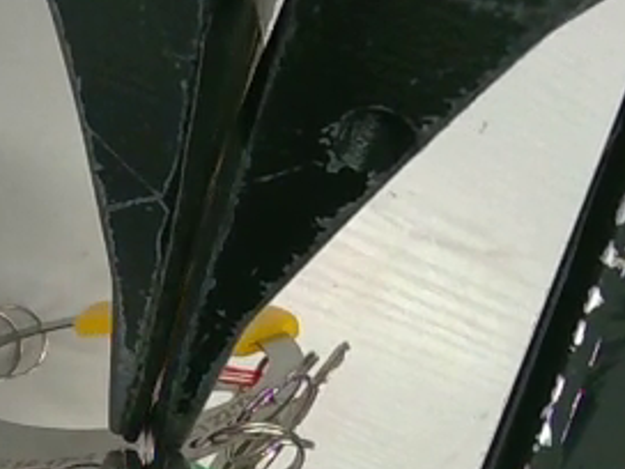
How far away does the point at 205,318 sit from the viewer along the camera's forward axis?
0.12 metres

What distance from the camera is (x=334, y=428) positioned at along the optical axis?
0.958ft

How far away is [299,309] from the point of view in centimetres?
29.1

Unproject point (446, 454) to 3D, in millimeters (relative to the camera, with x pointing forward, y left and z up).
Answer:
(305, -44, -74)

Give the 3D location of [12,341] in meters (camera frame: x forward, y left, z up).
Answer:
(0.258, 0.090, -0.031)

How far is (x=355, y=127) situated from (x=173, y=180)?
0.077ft

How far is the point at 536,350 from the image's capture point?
32.0 centimetres

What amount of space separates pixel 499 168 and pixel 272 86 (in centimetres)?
24.4

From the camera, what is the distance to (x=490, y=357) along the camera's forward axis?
12.34 inches

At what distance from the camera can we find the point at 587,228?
0.33 m

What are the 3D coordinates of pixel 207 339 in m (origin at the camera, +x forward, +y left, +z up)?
(0.118, 0.014, -0.014)

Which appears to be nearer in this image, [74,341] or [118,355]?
[118,355]

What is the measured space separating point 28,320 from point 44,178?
0.143 feet

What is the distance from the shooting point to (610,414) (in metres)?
0.33

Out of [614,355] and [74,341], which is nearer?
[74,341]

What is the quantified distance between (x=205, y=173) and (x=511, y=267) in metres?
0.23

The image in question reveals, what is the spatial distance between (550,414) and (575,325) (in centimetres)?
3.2

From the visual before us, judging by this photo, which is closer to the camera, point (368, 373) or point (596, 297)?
point (368, 373)

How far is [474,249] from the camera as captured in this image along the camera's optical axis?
31.5cm

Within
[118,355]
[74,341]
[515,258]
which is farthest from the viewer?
[515,258]

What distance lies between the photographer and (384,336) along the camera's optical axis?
30.1 cm

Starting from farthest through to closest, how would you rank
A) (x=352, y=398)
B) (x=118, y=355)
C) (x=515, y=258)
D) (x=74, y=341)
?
1. (x=515, y=258)
2. (x=352, y=398)
3. (x=74, y=341)
4. (x=118, y=355)
